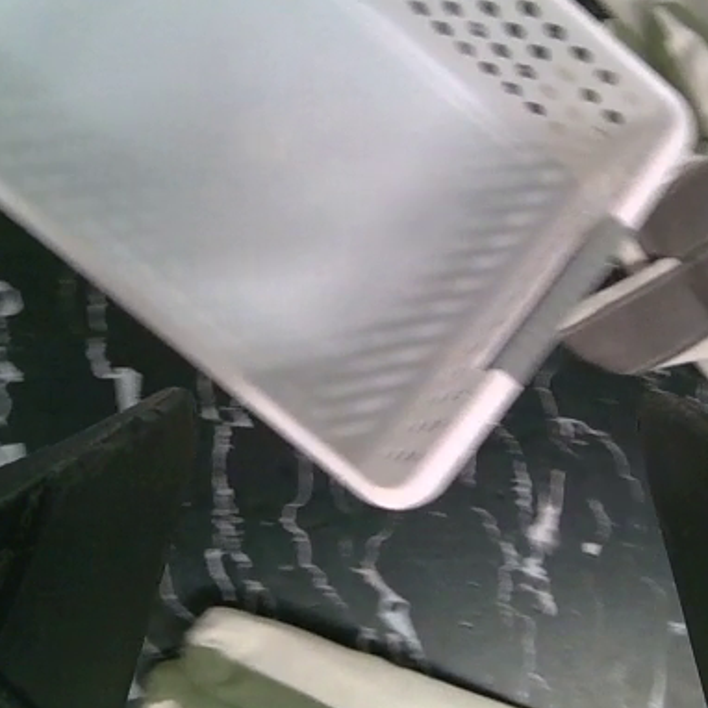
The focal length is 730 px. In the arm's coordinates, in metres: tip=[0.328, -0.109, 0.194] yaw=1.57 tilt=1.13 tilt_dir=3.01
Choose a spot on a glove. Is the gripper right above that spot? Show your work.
Glove: at (258, 684)
Where the gripper would land: (305, 455)
Error right in the image ~ -0.016 m
Error up in the image ~ -0.090 m
Image right, in the arm's axes = (cos(yaw), sin(yaw)) = (cos(1.57), sin(1.57)) = (0.001, 1.000)
Image up, in the arm's axes = (-sin(yaw), cos(yaw)) = (-1.000, 0.001)
Move = error right * image right + error up * image up = -0.016 * (0.001, 1.000) + (-0.090) * (-1.000, 0.001) = (0.090, -0.016) m
Goal = tip + move = (0.328, -0.109) + (0.090, -0.016) = (0.418, -0.125) m
Distance to move = sqrt(0.090**2 + (-0.016)**2) = 0.091 m
Lined up (within 0.02 m)? 0.091 >= 0.02, so no
